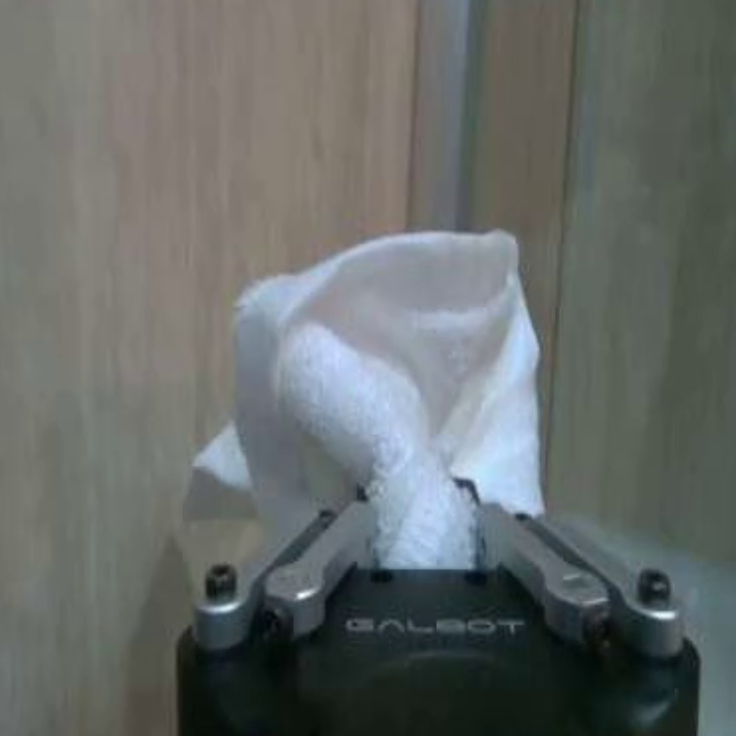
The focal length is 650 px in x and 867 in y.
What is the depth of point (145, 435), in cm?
29.1
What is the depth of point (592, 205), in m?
0.497
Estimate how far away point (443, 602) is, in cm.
14.1
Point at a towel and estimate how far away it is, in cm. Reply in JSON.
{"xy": [393, 397], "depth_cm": 19.6}
